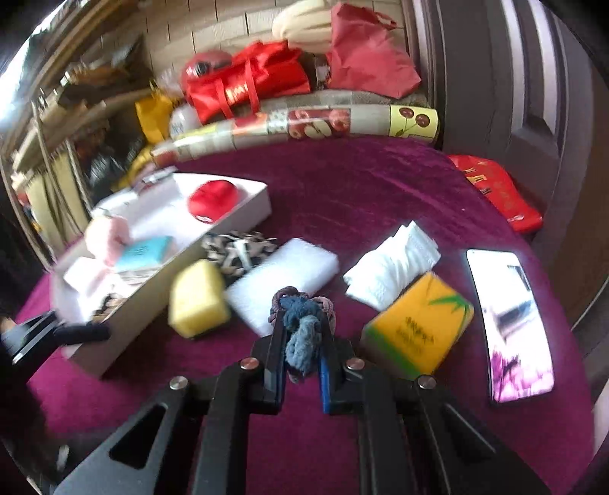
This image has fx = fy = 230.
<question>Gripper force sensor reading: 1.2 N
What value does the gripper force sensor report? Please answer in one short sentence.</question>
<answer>The gripper force sensor reports 1.2 N.</answer>
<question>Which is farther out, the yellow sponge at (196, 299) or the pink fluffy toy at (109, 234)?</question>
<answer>the pink fluffy toy</answer>
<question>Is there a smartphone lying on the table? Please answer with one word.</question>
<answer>Yes</answer>
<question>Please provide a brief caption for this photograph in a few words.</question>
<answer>Gripper above a cluttered purple table</answer>
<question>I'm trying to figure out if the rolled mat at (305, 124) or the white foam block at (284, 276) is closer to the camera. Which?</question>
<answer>the white foam block</answer>
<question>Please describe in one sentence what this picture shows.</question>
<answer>A black gripper holds a knotted blue and brown object above a table with a purple cloth, on which there are a white box of assorted items, a yellow block, a white block, a crumpled white tissue, a yellow-orange box and a smartphone.</answer>
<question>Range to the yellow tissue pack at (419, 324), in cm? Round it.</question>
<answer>13 cm</answer>
